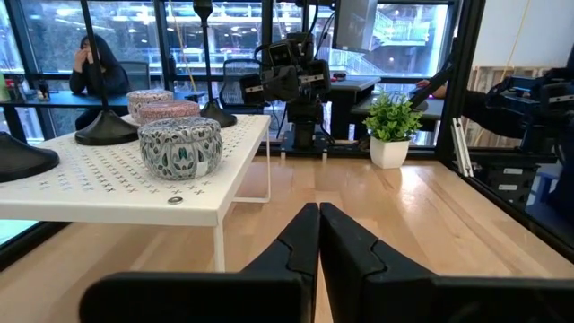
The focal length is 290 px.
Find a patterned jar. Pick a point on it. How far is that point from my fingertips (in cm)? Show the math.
Where the fingertips would meet: at (316, 215), depth ~ 11.0 cm
Patterned jar: at (180, 140), depth ~ 21.0 cm
Forward = object depth - fingertip depth = 21.0 - 11.0 = 10.0 cm
Right of the fingertips ~ -8.9 cm
Down from the fingertips ~ -3.7 cm
Straight-line distance = sqrt(forward**2 + right**2 + down**2) = sqrt(10.0**2 + (-8.9)**2 + (-3.7)**2) = 13.9 cm
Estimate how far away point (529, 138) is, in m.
0.76
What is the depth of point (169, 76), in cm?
345.5
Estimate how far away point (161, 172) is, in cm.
21.8
